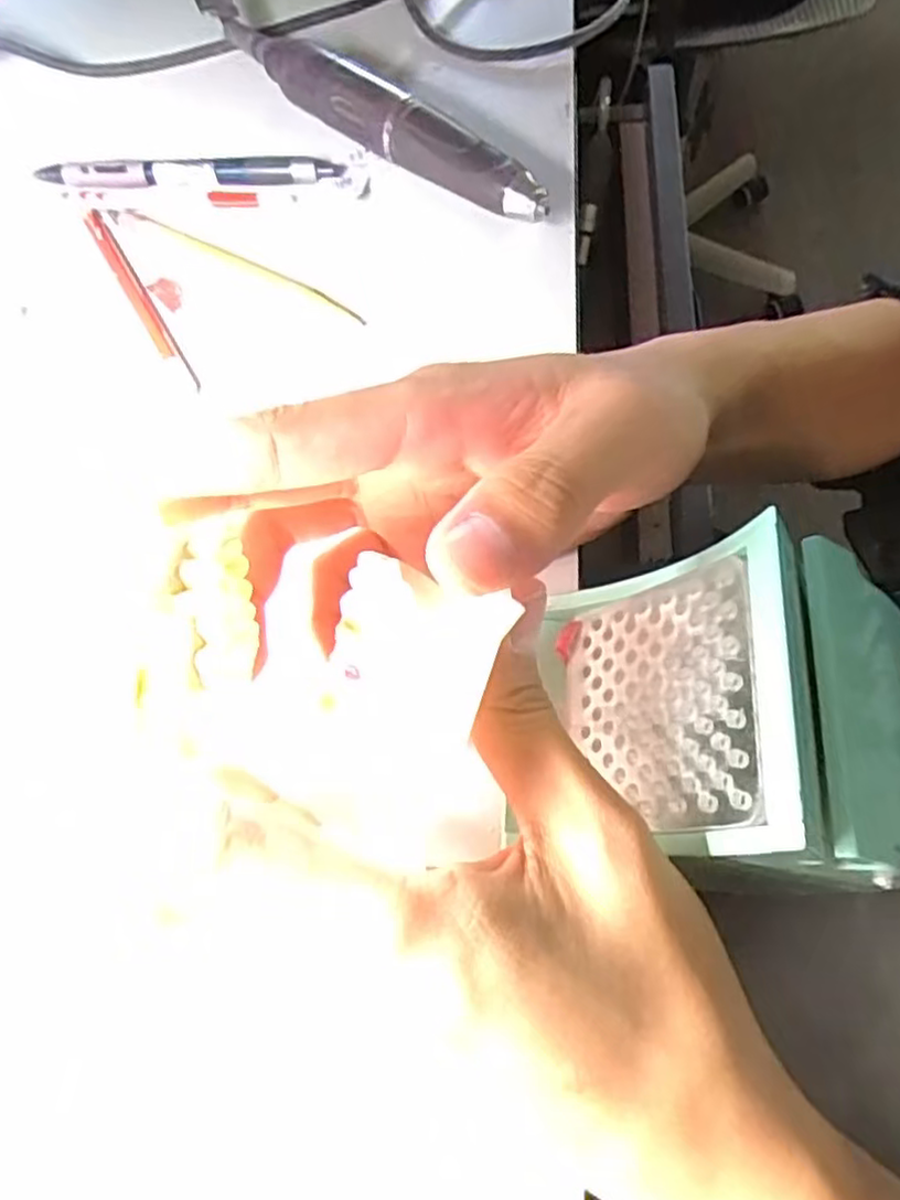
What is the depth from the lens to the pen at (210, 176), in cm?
34.3
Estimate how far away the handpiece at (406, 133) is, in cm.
33.7
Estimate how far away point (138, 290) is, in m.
0.316
